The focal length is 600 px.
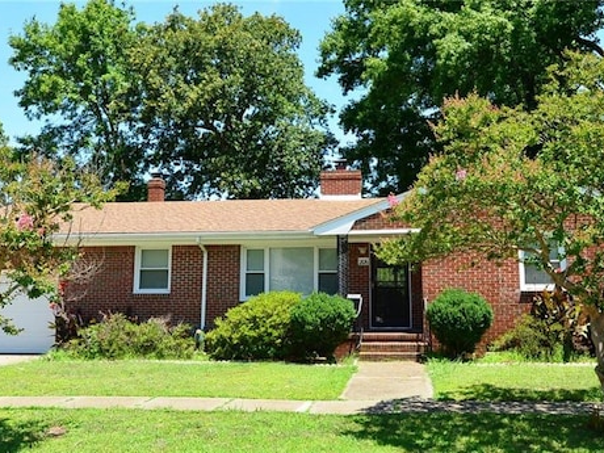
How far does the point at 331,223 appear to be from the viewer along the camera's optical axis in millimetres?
14816

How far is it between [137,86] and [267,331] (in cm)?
2184

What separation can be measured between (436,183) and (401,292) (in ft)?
28.4

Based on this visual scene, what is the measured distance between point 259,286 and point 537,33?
1294 cm

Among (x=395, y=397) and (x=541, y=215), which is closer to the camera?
(x=541, y=215)

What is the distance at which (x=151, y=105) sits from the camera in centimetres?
2985

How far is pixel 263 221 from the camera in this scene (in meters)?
17.0

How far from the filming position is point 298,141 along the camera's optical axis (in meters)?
30.3

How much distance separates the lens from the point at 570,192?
6.47 meters

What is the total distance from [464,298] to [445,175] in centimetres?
704

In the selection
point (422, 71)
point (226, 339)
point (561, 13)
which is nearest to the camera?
point (226, 339)

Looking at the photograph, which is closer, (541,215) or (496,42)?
(541,215)

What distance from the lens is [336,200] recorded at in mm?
19727

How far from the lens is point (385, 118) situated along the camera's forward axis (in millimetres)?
27038

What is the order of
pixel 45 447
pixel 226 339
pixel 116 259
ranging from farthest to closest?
pixel 116 259
pixel 226 339
pixel 45 447

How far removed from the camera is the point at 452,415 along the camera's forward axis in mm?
7979

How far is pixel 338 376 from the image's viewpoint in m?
11.4

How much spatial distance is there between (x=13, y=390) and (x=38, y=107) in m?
26.8

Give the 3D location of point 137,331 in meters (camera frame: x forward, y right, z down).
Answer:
(14.52, -3.99, 2.54)

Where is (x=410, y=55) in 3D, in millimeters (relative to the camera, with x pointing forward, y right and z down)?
(24127, 4377, -6895)

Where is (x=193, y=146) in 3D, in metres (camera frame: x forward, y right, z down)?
(31.51, -5.70, -4.22)

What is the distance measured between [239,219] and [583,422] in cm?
1158

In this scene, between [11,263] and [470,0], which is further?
[470,0]
